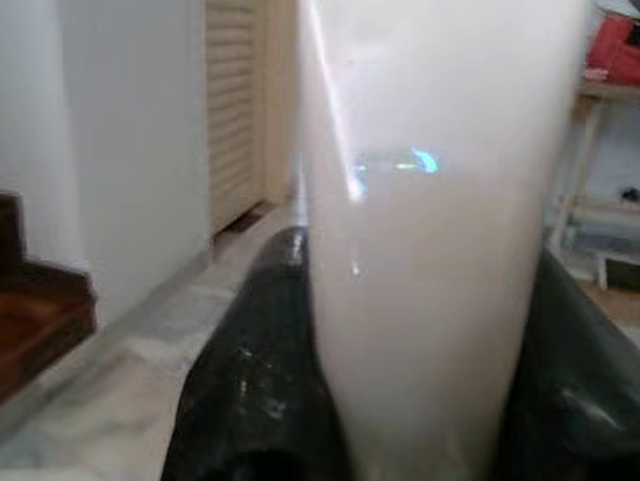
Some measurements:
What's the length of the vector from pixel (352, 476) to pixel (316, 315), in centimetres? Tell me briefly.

The actual distance between pixel (352, 476) and pixel (316, 315) is close to 2.0 centimetres.

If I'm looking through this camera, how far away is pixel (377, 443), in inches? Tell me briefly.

Relative to the camera, pixel (377, 443) sits at a depth of 2.3 inches.

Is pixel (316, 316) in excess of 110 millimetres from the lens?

No.

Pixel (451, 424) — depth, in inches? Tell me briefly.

In this image, the depth of pixel (451, 424) is roughly 2.3 inches.

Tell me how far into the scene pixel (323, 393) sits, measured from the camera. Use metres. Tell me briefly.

The range from the camera to pixel (323, 393) is 0.057 metres.

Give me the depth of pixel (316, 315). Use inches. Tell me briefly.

Pixel (316, 315) lies at roughly 2.3 inches from the camera.

